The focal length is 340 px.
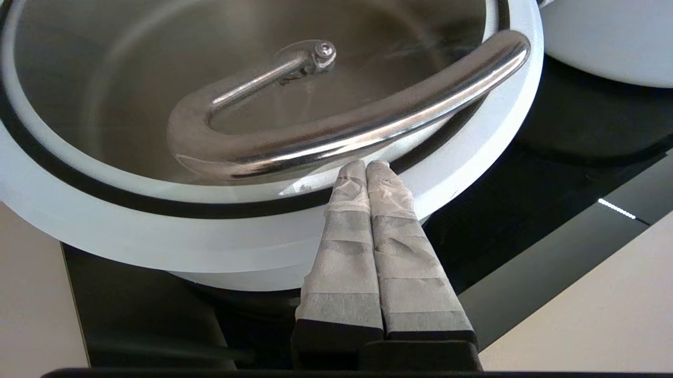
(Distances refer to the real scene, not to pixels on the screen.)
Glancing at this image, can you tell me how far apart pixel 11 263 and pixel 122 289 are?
9.0 centimetres

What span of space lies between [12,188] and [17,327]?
0.491ft

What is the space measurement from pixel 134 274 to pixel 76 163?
0.415 feet

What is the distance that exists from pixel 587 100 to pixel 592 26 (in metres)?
0.073

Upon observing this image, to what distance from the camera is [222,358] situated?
0.227m

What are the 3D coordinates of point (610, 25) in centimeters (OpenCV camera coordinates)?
(23.8, -14.8, 29.1)

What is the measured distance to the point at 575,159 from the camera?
1.022 ft

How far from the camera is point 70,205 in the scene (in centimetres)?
14.2

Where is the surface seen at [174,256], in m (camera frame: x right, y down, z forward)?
(-0.066, 0.025, 0.135)

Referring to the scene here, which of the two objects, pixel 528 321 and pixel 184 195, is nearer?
pixel 184 195

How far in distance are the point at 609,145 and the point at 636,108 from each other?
6.3cm

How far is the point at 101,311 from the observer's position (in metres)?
0.236

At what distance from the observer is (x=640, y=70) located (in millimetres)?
313

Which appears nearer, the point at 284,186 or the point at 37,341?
the point at 284,186

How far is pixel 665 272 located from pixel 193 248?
344 mm

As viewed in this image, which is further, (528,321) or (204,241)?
(528,321)

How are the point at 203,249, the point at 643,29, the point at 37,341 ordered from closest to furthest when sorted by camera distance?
the point at 203,249, the point at 37,341, the point at 643,29

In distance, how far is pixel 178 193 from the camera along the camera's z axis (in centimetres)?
14.4

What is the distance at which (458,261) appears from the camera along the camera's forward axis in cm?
26.5

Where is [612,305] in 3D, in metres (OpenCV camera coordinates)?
(0.207, 0.084, 0.252)

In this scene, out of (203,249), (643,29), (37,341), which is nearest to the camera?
(203,249)

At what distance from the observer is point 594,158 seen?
31.1 cm

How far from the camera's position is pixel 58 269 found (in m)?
0.248
